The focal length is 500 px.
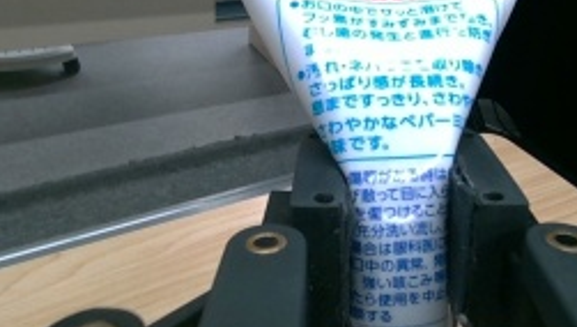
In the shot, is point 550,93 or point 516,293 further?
point 550,93

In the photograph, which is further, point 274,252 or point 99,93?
point 99,93

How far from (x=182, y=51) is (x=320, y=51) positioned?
75.02 inches

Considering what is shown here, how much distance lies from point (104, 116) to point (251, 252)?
1.559 meters

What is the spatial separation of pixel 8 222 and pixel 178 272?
0.996 m

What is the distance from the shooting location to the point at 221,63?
1.857 metres

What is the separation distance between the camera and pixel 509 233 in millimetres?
76

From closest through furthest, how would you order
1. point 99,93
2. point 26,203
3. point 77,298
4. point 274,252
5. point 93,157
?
1. point 274,252
2. point 77,298
3. point 26,203
4. point 93,157
5. point 99,93

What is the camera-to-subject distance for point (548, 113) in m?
1.048

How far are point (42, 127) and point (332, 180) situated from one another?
1540mm

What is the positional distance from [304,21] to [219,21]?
1.263 metres

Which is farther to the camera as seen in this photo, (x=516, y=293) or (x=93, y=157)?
(x=93, y=157)

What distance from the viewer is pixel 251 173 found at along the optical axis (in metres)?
1.370

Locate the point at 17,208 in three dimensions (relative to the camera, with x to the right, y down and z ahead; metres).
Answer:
(-0.617, 0.101, 1.211)

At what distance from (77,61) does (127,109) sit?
31.2 cm

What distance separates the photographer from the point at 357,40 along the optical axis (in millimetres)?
91

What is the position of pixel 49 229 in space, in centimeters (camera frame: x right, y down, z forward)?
(-52.6, 14.3, 116.9)

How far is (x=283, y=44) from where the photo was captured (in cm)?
9.5

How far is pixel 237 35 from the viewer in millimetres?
2070

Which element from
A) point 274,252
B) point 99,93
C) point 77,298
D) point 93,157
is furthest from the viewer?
point 99,93

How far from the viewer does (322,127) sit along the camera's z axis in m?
0.092

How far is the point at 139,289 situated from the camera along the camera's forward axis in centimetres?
33.4

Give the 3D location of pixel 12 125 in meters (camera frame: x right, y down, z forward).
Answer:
(-0.764, -0.108, 1.461)
